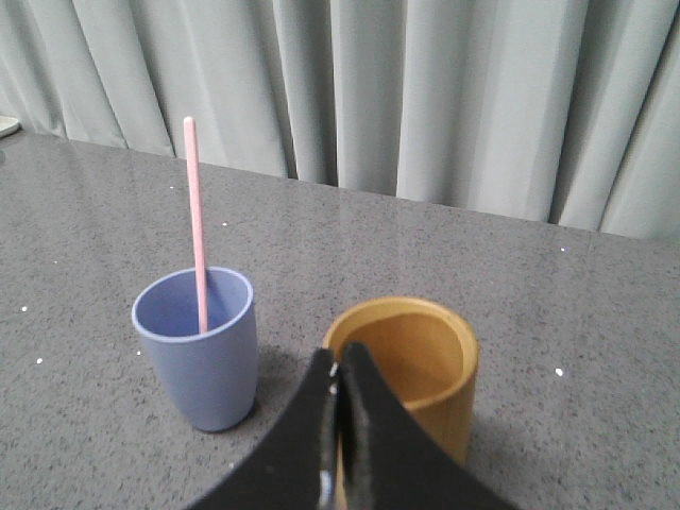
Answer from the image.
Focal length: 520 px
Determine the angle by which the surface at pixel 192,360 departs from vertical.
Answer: 6°
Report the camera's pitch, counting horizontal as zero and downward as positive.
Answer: 34°
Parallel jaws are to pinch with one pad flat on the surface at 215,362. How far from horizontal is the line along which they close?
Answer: 7°
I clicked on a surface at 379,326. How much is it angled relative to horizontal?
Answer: 81°
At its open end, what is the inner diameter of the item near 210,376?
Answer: 73 millimetres
